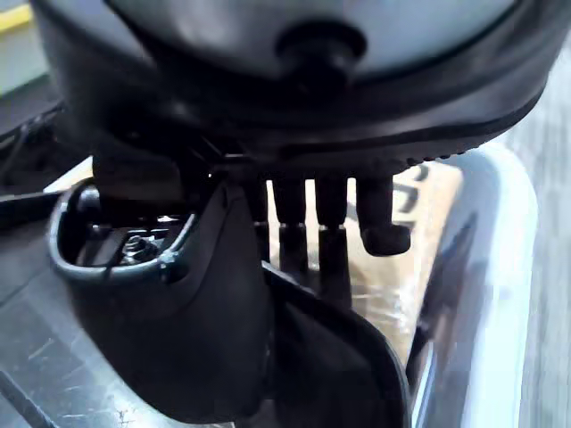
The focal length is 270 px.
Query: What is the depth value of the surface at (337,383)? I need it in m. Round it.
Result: Depth: 0.08 meters.
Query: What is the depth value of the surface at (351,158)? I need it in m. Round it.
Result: Depth: 0.07 meters.
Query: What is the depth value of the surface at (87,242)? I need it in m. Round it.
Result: Depth: 0.06 meters.
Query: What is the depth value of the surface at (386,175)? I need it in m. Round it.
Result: Depth: 0.08 meters.
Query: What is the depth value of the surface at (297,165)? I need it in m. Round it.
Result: Depth: 0.07 meters.
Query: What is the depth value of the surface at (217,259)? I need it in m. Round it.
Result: Depth: 0.06 meters.
